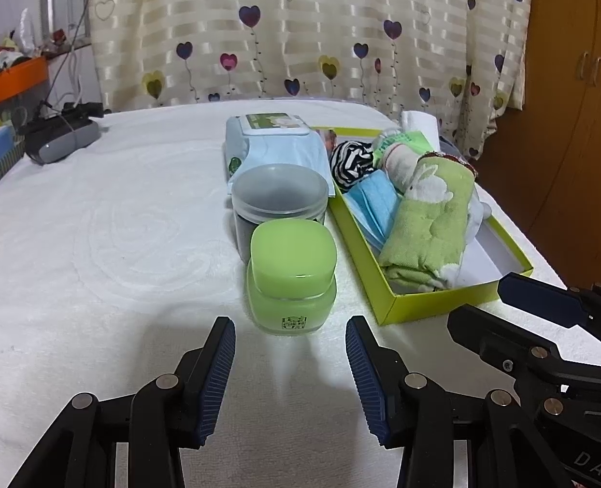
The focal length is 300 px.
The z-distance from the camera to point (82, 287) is 19 cm.
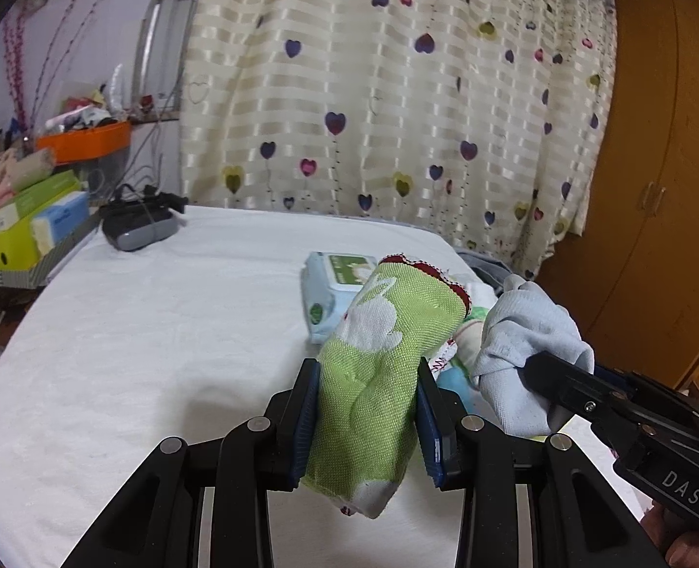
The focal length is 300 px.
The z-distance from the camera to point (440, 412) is 8 cm.
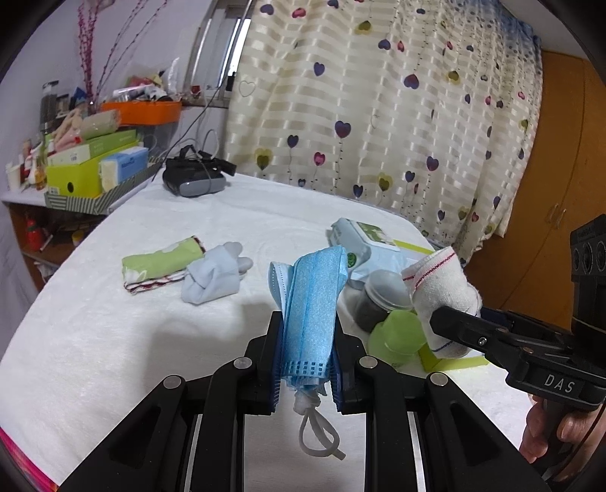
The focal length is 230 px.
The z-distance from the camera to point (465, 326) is 11 cm.
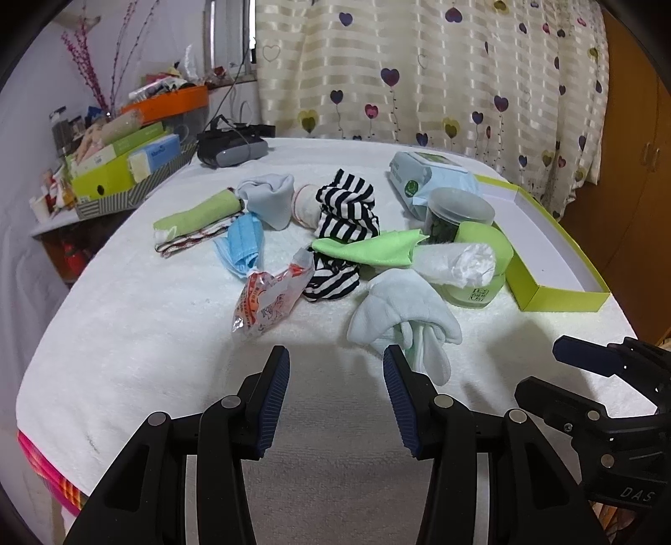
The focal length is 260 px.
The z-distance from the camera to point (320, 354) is 17 cm.
